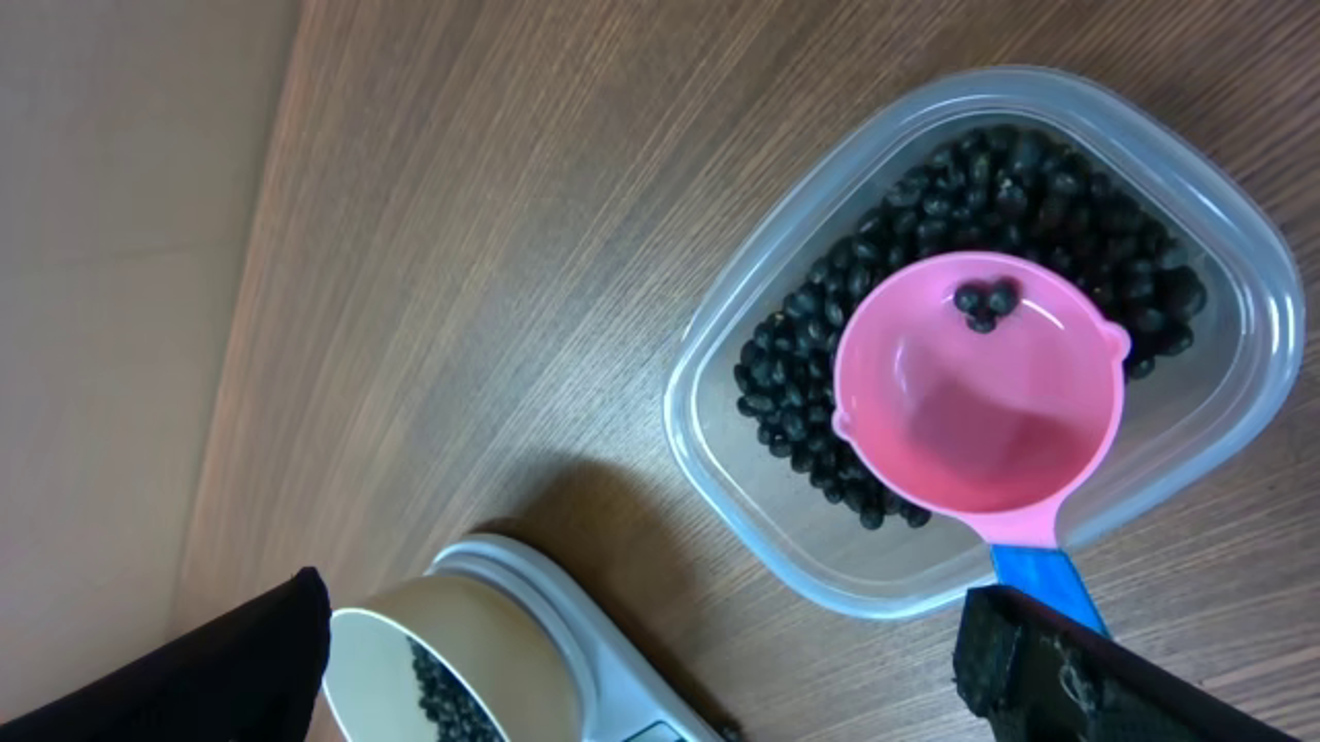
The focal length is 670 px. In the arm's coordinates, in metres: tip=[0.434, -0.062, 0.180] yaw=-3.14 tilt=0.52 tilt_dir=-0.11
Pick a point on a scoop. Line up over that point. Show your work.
Scoop: pixel (978, 413)
Going straight down, the gripper lands at: (874, 342)
Gap right in the picture ≈ 0.032 m
Gap up in the picture ≈ -0.020 m
Picture right, in the arm's axes = (cos(yaw), sin(yaw)) = (cos(-3.14), sin(-3.14)) = (-1.000, -0.002)
Picture up, in the arm's axes = (-sin(yaw), cos(yaw)) = (0.002, -1.000)
Move = gap right · picture right + gap up · picture up = 0.032 · (-1.000, -0.002) + (-0.020) · (0.002, -1.000) = (-0.032, 0.020) m
Goal = tip + move = (0.434, -0.062) + (-0.032, 0.020) = (0.402, -0.042) m
Distance to move = √((-0.032)² + 0.020²) = 0.038 m
Lined up before the move (within 0.02 m)? 0.038 ≥ 0.02, so no
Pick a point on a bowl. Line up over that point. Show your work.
Bowl: pixel (446, 611)
Going straight down, the gripper lands at: (874, 342)
Gap right in the picture ≈ -0.186 m
Gap up in the picture ≈ -0.171 m
Picture right, in the arm's axes = (cos(yaw), sin(yaw)) = (cos(-3.14), sin(-3.14)) = (-1.000, -0.002)
Picture up, in the arm's axes = (-sin(yaw), cos(yaw)) = (0.002, -1.000)
Move = gap right · picture right + gap up · picture up = -0.186 · (-1.000, -0.002) + (-0.171) · (0.002, -1.000) = (0.186, 0.171) m
Goal = tip + move = (0.434, -0.062) + (0.186, 0.171) = (0.620, 0.109) m
Distance to move = √(0.186² + 0.171²) = 0.253 m
Lined up before the move (within 0.02 m)? 0.253 ≥ 0.02, so no
